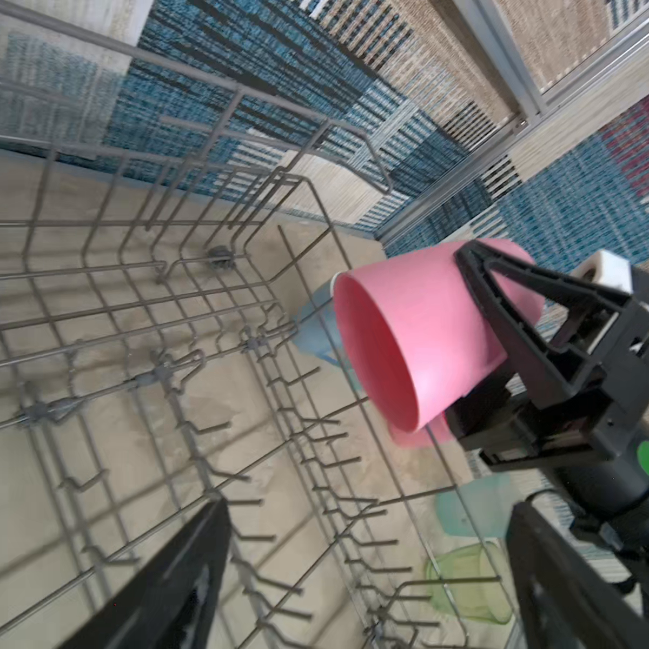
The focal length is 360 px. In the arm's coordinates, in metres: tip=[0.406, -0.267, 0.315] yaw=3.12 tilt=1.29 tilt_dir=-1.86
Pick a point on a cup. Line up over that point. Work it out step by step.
Cup: at (409, 337)
Going straight down, the gripper lands at: (73, 608)
Gap right in the image ≈ 0.028 m
Gap up in the image ≈ 0.074 m
Image right, in the arm's axes = (cos(yaw), sin(yaw)) = (cos(3.12), sin(3.12)) = (-1.000, 0.022)
Image up, in the arm's axes = (-sin(yaw), cos(yaw)) = (-0.022, -1.000)
Move = gap right * image right + gap up * image up = 0.028 * (-1.000, 0.022) + 0.074 * (-0.022, -1.000) = (-0.030, -0.073) m
Target = tip + move = (0.406, -0.267) + (-0.030, -0.073) = (0.376, -0.340) m
Distance to move = sqrt((-0.030)^2 + (-0.073)^2) = 0.079 m
Lined up to begin with (within 0.02 m)? 0.079 >= 0.02, so no
